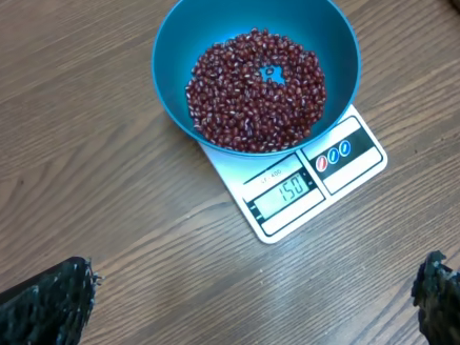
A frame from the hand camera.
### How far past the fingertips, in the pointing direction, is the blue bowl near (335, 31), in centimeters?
About 24.9 cm, forward only.

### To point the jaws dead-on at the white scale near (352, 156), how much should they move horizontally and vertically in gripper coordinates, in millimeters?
It's 93 mm to the right and 77 mm down in the gripper's frame.

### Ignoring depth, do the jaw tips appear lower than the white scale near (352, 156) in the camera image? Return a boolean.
True.

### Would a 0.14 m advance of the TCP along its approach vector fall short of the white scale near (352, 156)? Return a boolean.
true

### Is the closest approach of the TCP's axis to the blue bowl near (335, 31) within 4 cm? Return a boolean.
false

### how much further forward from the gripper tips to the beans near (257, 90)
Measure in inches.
That'd be 9.7 in.

